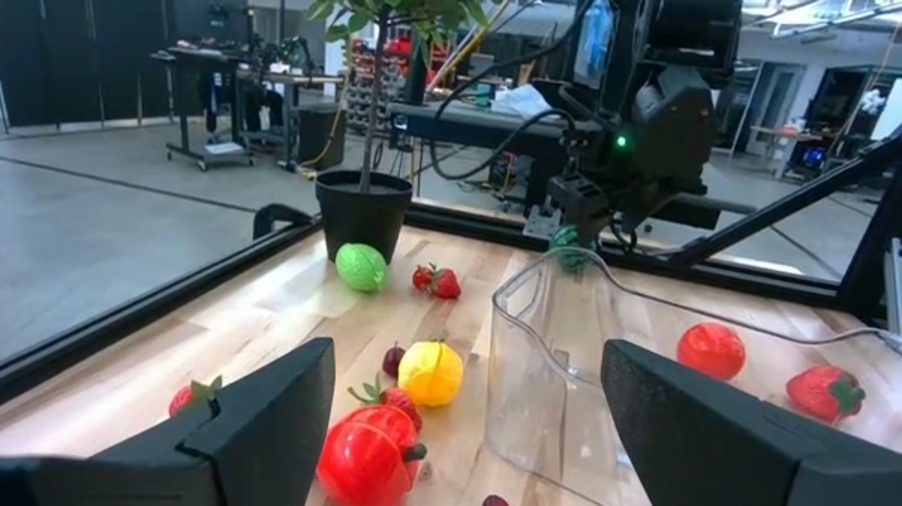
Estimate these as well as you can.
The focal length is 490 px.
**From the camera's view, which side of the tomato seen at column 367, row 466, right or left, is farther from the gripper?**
left

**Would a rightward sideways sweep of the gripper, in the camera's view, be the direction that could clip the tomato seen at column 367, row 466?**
no

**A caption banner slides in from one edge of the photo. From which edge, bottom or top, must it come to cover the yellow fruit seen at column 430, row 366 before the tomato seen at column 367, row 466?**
top

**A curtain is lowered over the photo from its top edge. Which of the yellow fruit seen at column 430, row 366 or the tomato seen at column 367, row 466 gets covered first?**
the yellow fruit

